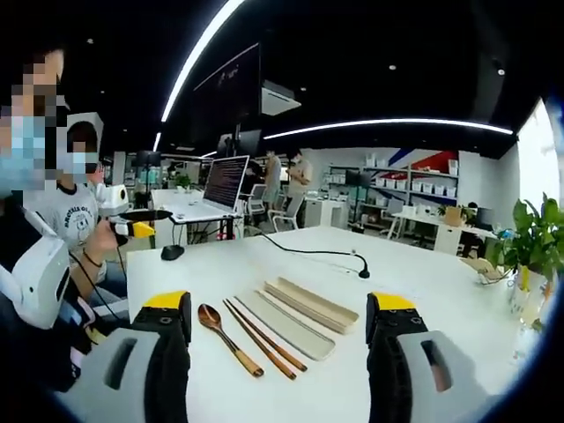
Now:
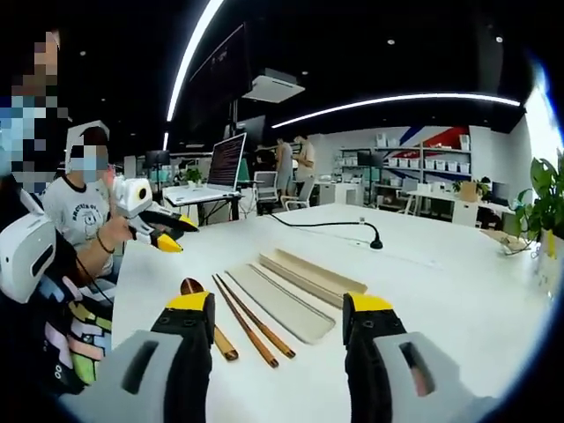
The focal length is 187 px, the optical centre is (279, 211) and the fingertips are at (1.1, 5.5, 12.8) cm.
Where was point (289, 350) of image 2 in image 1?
[302, 365]
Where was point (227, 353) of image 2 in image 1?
[255, 372]
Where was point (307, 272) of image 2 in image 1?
[307, 300]
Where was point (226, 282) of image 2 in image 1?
[237, 307]
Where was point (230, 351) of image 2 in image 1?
[256, 370]
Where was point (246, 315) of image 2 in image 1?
[261, 338]
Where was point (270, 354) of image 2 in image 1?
[288, 369]
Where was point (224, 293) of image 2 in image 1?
[237, 317]
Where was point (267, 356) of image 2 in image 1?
[286, 371]
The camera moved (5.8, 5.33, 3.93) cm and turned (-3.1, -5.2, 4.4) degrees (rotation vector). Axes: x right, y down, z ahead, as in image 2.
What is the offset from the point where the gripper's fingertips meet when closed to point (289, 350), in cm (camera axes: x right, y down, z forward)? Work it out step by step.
Same point in image 1: (302, 365)
Lens distortion: too large to triangulate
Depth ≈ 16.5 cm
Right of the camera ≈ 1.1 cm
Down from the camera ≈ 15.6 cm
Offset = (right, down, depth) - fingertips = (1.1, 15.6, 16.5) - (1.1, 5.5, 12.8) = (0.0, 10.1, 3.7) cm
Would the fingertips close on that exact spot? no
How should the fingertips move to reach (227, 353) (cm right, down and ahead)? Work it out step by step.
Same point in image 1: (255, 372)
Lens distortion: too large to triangulate
Depth ≈ 15.3 cm
Right of the camera ≈ -5.6 cm
Down from the camera ≈ 15.6 cm
Offset = (right, down, depth) - fingertips = (-5.6, 15.6, 15.3) - (1.1, 5.5, 12.8) = (-6.7, 10.1, 2.5) cm
Would the fingertips close on that exact spot? no
